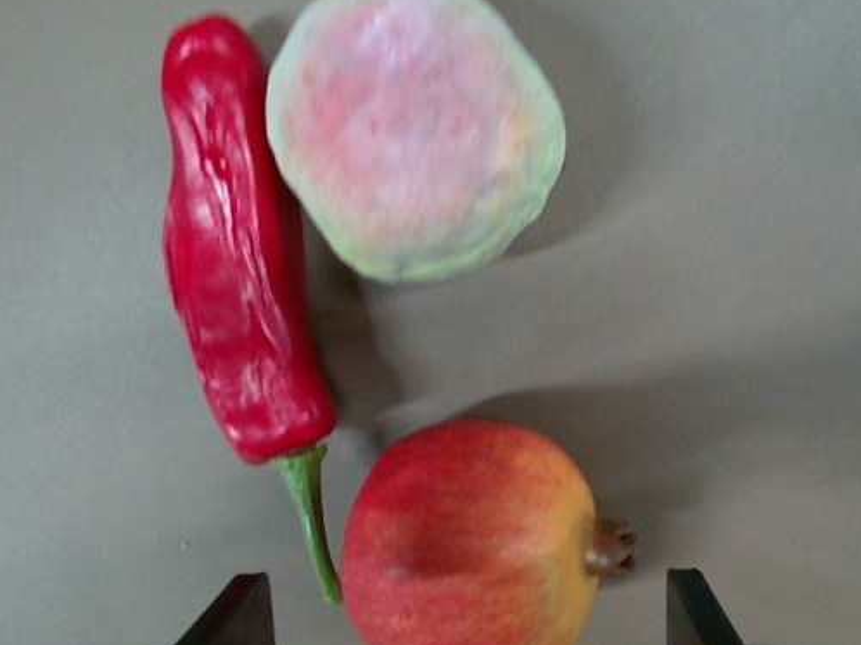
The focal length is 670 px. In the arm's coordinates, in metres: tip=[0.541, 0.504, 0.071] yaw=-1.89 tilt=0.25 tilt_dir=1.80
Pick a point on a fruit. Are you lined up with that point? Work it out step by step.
Fruit: at (478, 554)
Going straight down, the gripper lands at: (477, 567)
Error right in the picture ≈ 0.000 m
Error up in the picture ≈ 0.003 m
Picture right, in the arm's axes = (cos(yaw), sin(yaw)) = (cos(-1.89), sin(-1.89)) = (-0.314, -0.949)
Picture up, in the arm's axes = (-sin(yaw), cos(yaw)) = (0.949, -0.314)
Move = error right × picture right + error up × picture up = 0.000 × (-0.314, -0.949) + 0.003 × (0.949, -0.314) = (0.003, -0.001) m
Goal = tip + move = (0.541, 0.504) + (0.003, -0.001) = (0.544, 0.503) m
Length of the move = √(0.003² + (-0.001)²) = 0.003 m
Lined up (within 0.02 m)? 0.003 < 0.02, so yes
